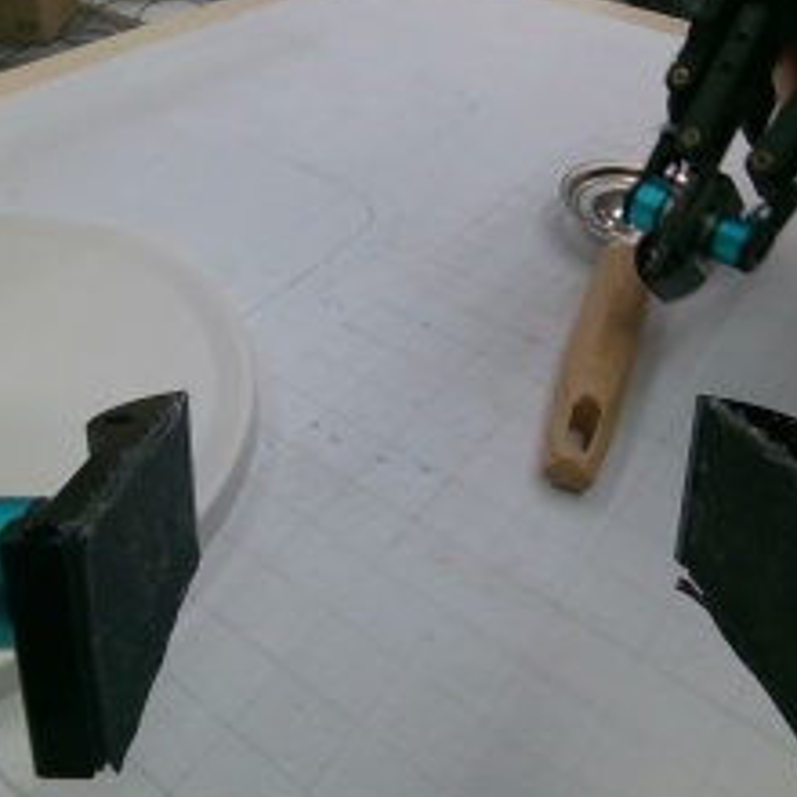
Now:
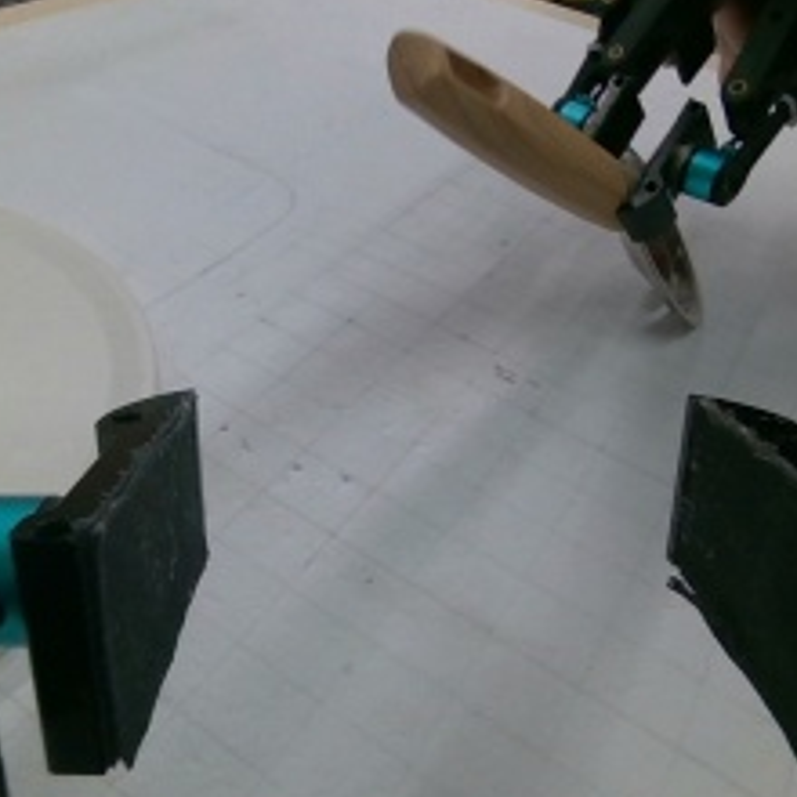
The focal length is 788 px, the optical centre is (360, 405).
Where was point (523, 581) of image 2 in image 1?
[588, 562]
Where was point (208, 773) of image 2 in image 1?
[310, 720]
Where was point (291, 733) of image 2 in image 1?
[380, 689]
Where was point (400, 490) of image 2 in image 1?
[474, 480]
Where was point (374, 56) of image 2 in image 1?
[446, 72]
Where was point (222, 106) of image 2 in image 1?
[304, 126]
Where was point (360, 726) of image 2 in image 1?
[441, 685]
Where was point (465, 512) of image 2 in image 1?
[534, 500]
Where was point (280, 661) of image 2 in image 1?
[370, 628]
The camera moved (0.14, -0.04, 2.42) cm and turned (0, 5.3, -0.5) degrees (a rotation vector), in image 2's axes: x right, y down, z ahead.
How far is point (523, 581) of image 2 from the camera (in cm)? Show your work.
In image 1: (588, 562)
Lens distortion: small
With the camera's turn undone = (588, 562) rotated by (0, -5.3, 0.5) degrees = (510, 560)
Disparity in y = 560 - 581 = -21 px
Pixels from centre = 560 - 405 = 155 px
Depth = (focal length · move down - pixels from centre · move ahead) / disparity = (788 · (-0.04) - 155 · 2.42) / (-21) = (-31.52 - 375.1) / (-21) = -406.62 / (-21) = 19.4 cm
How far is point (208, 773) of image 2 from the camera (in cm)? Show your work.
In image 1: (310, 720)
Lens distortion: small
With the camera's turn undone = (310, 720) rotated by (0, -5.3, 0.5) degrees = (233, 723)
Disparity in y = 723 - 773 = -50 px
Pixels from centre = 723 - 405 = 318 px
Depth = (focal length · move down - pixels from centre · move ahead) / disparity = (788 · (-0.04) - 318 · 2.42) / (-50) = (-31.52 - 769.56) / (-50) = -801.08 / (-50) = 16.0 cm
